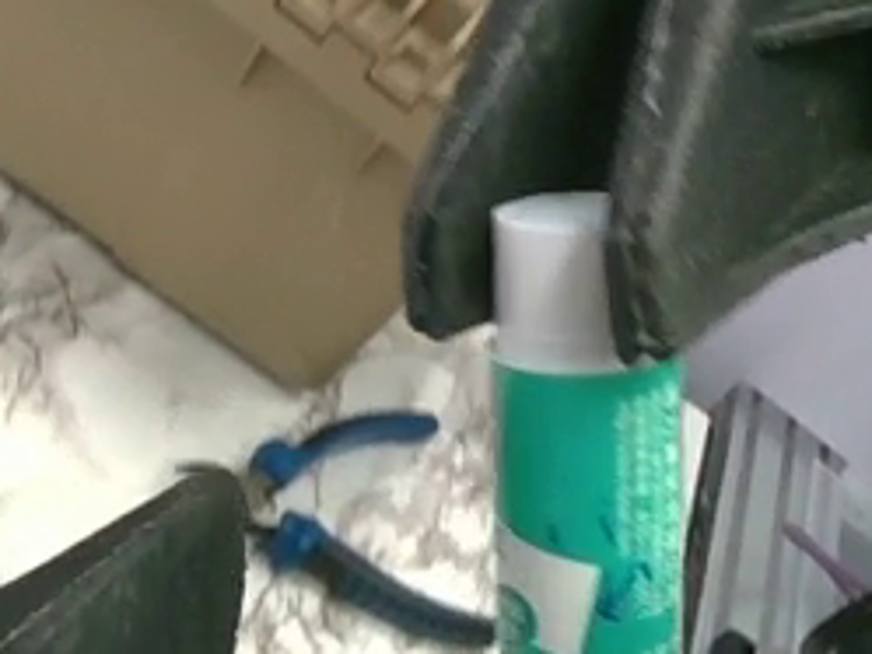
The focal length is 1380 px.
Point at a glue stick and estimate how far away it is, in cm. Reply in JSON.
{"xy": [590, 421], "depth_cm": 12.8}
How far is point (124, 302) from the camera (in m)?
0.586
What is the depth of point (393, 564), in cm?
59.5
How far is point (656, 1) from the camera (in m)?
0.131
